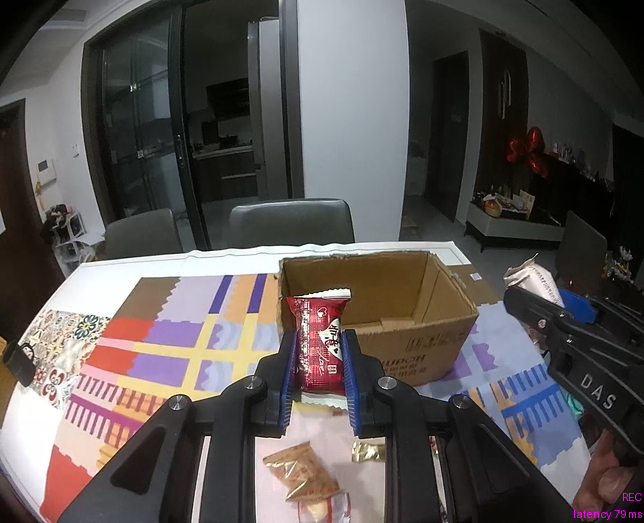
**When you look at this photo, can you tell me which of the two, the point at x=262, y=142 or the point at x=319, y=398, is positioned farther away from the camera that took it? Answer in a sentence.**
That would be the point at x=262, y=142.

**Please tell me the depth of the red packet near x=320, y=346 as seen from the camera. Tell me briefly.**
Looks like 10.2 centimetres.

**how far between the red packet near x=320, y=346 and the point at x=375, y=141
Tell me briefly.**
Approximately 135.8 centimetres.

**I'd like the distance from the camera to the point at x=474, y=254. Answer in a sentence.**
Its depth is about 202.0 centimetres.

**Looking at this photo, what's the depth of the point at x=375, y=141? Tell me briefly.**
119.1 centimetres.

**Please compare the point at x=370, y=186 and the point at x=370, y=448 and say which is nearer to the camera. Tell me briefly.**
Going with the point at x=370, y=448.

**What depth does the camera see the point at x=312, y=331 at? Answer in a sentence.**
That's 10.7 centimetres.

